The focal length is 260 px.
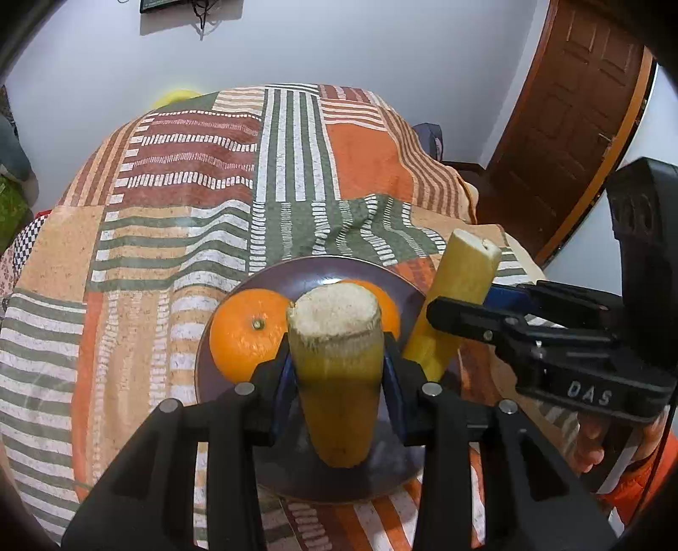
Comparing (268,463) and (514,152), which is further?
(514,152)

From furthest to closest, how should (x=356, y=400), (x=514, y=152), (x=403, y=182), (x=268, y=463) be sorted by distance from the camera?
1. (x=514, y=152)
2. (x=403, y=182)
3. (x=268, y=463)
4. (x=356, y=400)

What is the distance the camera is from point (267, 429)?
0.062m

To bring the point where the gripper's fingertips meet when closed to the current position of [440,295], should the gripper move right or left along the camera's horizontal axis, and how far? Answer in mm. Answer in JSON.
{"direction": "right", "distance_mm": 55}

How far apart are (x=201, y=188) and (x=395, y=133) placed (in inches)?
13.64

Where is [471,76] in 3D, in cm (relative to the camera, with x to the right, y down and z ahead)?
(83.6, -124.7, 113.4)

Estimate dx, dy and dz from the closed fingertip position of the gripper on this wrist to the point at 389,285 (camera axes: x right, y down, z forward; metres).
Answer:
(0.042, -0.025, 0.086)

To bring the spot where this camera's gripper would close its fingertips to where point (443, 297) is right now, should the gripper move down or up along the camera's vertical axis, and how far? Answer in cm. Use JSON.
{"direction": "up", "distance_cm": 2.2}

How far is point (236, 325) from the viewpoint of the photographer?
14.0cm

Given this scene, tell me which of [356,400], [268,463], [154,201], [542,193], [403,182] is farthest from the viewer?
[542,193]

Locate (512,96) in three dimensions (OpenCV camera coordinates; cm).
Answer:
(131.1, -134.7, 129.7)

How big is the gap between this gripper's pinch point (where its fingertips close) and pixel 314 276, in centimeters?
9.2

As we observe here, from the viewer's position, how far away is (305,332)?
0.087 m

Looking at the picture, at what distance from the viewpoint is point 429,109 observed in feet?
4.202

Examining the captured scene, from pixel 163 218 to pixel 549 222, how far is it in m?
2.035

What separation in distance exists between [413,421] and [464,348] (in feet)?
0.495

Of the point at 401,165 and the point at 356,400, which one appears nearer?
the point at 356,400

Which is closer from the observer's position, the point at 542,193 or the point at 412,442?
the point at 412,442

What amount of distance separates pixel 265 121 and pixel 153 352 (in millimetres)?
359

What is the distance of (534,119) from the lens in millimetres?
1222

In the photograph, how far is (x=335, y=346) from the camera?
0.083 m

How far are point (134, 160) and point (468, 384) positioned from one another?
1.454 ft

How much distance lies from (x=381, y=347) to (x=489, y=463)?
5.9 centimetres

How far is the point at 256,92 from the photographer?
1.217 feet

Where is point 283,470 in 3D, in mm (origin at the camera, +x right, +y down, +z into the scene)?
(-35, 123, 125)

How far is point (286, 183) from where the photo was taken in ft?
1.006

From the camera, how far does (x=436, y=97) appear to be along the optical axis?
1216 millimetres
